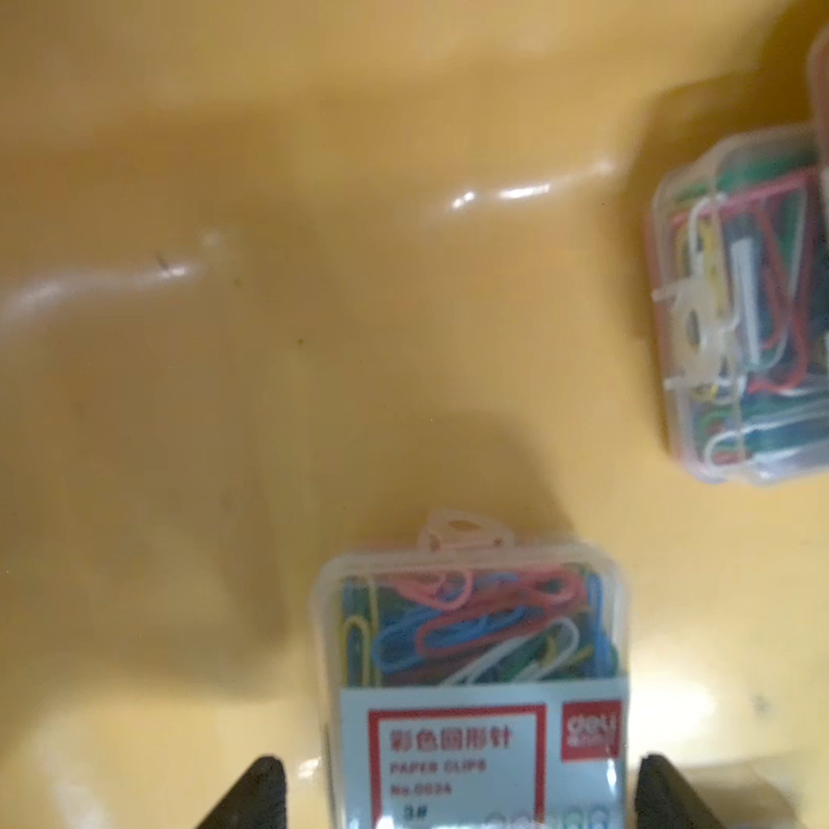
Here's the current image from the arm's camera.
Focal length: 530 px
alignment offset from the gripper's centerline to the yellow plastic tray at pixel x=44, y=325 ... 7 centimeters to the left and 7 centimeters up.
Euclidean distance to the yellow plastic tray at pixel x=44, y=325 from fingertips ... 10 centimeters.
